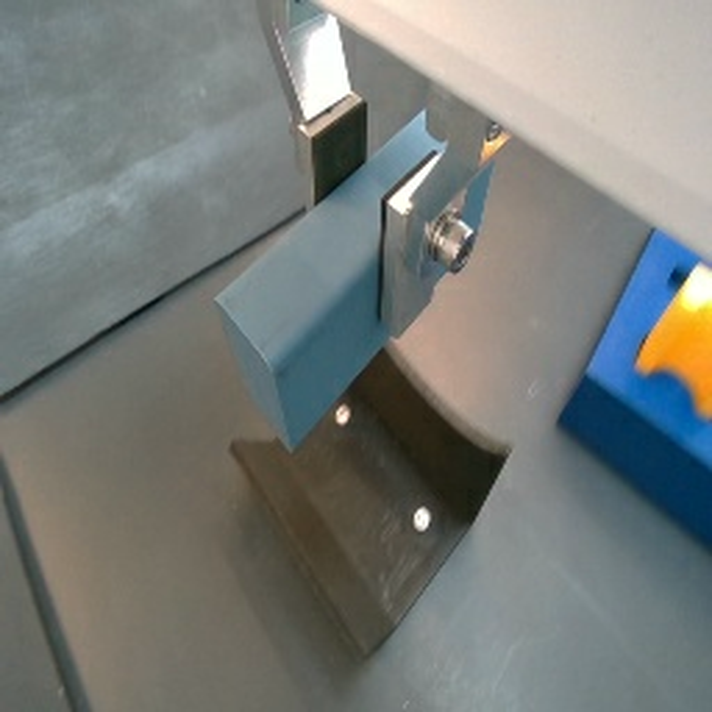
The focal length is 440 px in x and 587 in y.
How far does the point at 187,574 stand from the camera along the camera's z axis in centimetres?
26.1

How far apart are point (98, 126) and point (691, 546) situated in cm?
48.4

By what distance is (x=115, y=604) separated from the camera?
0.823ft

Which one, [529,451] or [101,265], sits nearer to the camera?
[529,451]

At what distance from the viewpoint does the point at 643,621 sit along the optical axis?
261mm

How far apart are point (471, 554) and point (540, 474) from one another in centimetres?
7.2

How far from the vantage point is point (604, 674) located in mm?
247

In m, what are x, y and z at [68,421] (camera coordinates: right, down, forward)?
(-0.199, 0.035, 0.305)

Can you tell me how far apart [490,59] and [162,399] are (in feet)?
0.99

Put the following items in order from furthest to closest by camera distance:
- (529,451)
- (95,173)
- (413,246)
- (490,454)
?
(95,173) → (529,451) → (490,454) → (413,246)

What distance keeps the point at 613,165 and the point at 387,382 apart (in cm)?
23.0

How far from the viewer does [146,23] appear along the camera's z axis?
0.35 meters

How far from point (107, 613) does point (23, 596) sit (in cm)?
4.4

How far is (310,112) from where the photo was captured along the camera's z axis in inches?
5.38

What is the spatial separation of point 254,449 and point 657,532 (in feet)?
0.89

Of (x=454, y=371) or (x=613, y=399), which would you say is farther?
(x=454, y=371)

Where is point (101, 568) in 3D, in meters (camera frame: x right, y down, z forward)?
(-0.149, 0.097, 0.260)

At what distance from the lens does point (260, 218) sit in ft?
1.31

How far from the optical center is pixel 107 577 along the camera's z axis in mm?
258

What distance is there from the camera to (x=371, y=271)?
13.5 cm

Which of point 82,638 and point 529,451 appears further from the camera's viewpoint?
point 529,451

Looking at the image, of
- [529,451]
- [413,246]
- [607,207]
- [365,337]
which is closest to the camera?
[413,246]

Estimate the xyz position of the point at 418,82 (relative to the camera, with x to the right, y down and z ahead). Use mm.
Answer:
(81, -237, 498)
